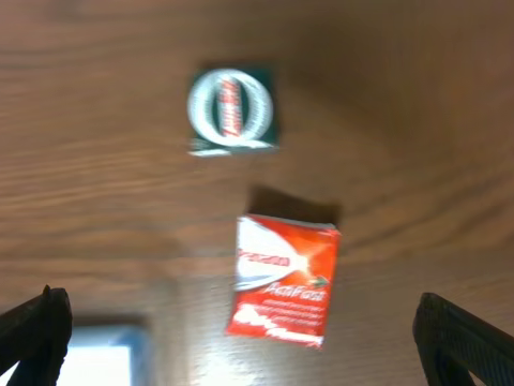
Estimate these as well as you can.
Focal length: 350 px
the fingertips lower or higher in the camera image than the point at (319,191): Lower.
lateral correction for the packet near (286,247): Right.
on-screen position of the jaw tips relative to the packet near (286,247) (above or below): Below.
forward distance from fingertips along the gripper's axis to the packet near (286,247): 12.9 centimetres.
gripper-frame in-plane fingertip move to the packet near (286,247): Right: 2.9 centimetres; down: 6.2 centimetres.
